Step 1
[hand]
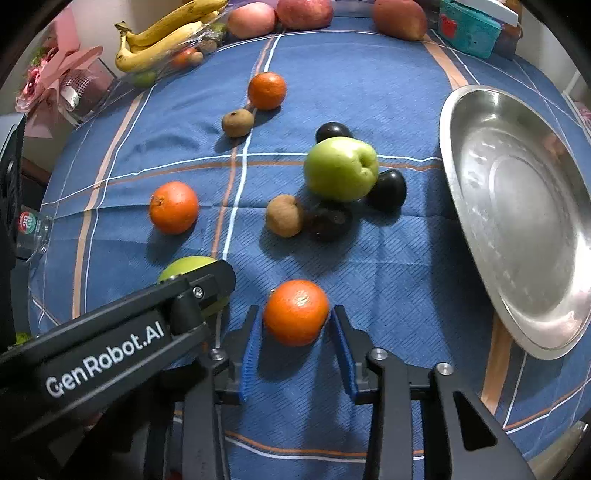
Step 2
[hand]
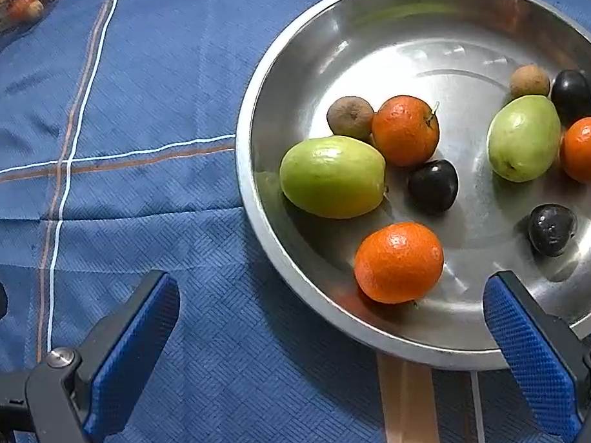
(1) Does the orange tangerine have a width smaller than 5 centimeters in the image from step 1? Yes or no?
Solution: yes
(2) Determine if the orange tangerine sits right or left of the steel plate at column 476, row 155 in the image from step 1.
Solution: left
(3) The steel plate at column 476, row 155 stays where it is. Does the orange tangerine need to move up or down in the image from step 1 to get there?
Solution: up
